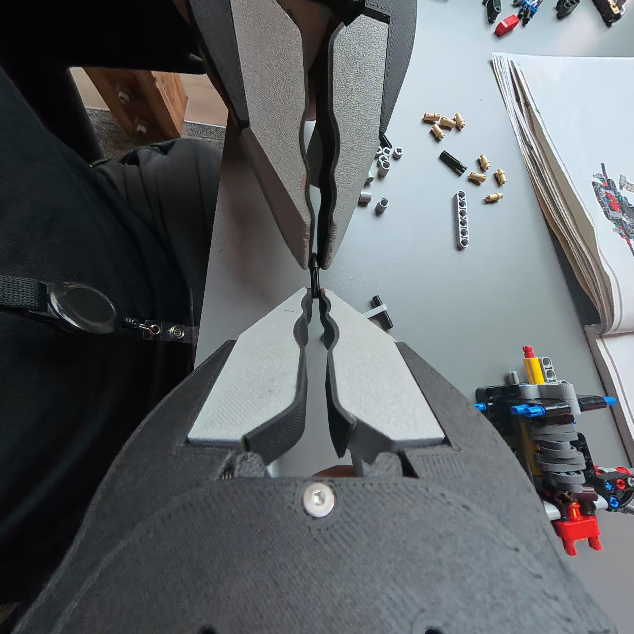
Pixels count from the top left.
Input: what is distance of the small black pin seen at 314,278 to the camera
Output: 0.139 m
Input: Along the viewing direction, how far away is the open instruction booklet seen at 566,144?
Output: 0.230 m
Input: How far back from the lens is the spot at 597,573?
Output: 0.167 m
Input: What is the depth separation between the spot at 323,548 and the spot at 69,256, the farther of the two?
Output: 0.106 m
